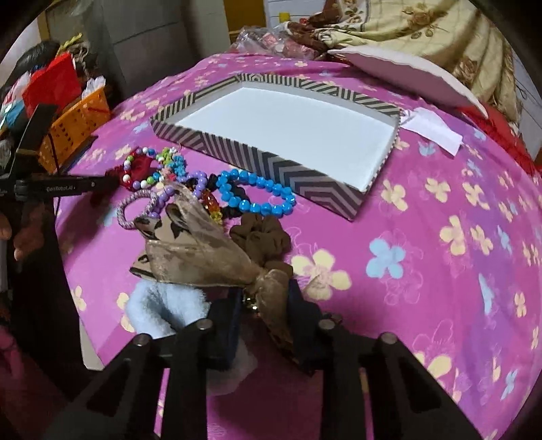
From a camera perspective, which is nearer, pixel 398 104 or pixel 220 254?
pixel 220 254

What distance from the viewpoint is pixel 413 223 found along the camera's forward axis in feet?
0.51

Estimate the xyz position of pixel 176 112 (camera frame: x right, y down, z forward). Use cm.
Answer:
(-14.8, -20.8, 29.8)

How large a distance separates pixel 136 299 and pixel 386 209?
0.21 meters

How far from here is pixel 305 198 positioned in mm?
185

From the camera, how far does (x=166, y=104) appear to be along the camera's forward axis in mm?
371

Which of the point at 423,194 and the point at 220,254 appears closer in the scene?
the point at 220,254

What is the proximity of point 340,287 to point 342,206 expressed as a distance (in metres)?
0.06

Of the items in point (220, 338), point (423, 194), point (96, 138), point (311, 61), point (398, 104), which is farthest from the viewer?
point (311, 61)

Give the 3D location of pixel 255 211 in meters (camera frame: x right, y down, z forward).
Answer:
(-0.005, -0.016, 0.168)

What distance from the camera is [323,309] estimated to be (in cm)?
13.1

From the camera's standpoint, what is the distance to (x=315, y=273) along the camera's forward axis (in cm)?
14.6

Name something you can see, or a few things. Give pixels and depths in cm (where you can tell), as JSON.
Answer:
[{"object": "paper slip", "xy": [433, 130]}, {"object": "blue bead bracelet", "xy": [257, 193]}, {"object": "orange basket", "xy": [74, 132]}, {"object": "tan leopard-print bow", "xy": [203, 250], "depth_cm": 9.7}, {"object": "pillow", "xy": [406, 74]}, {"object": "brown scrunchie", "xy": [261, 237], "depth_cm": 13.7}]

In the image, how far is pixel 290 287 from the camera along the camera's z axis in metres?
0.11

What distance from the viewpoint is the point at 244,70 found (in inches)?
19.44

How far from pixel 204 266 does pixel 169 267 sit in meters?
0.02

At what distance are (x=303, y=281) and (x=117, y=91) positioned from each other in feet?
5.05

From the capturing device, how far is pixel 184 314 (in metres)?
0.10
